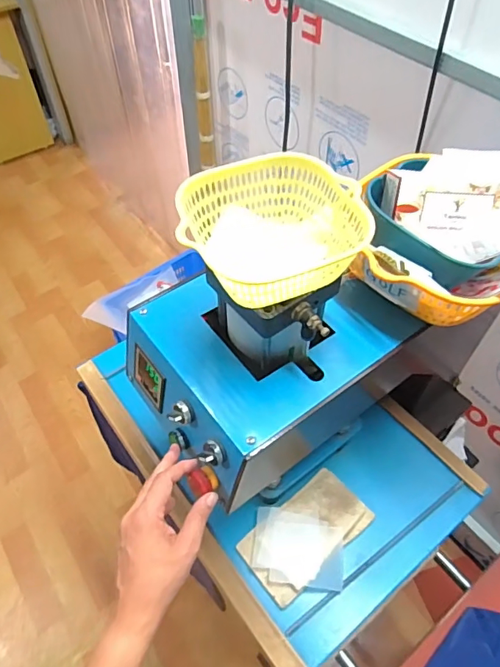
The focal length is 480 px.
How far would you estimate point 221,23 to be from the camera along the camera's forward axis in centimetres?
119.1

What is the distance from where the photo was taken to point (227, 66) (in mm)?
1255

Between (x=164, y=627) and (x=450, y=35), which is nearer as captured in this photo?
(x=450, y=35)

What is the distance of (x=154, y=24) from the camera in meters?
1.436

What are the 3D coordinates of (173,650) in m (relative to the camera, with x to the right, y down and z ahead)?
(-0.207, 0.857, 1.283)

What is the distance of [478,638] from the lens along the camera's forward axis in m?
0.643

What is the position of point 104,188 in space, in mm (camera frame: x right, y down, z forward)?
(-792, -792, 2599)

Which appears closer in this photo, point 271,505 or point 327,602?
point 327,602

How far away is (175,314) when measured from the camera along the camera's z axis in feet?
1.948

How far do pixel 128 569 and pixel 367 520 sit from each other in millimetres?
365

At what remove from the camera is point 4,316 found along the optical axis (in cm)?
204.2

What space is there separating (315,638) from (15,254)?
2.181 meters

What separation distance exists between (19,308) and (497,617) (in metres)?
2.010

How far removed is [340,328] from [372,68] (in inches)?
22.70

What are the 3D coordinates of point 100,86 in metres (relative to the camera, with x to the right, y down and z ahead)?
(-0.671, -1.109, 2.149)

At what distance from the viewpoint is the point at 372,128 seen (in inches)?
37.88

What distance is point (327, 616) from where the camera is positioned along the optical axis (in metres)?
0.622

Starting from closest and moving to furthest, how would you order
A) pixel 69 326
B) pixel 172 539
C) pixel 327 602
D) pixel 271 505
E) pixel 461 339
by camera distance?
pixel 172 539, pixel 327 602, pixel 271 505, pixel 461 339, pixel 69 326

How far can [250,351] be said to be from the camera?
0.553 metres

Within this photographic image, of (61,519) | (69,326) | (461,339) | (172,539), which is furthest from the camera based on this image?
(69,326)

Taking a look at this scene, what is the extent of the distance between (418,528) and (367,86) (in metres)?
0.791

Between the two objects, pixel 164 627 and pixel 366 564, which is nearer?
pixel 366 564

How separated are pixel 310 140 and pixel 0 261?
5.698ft
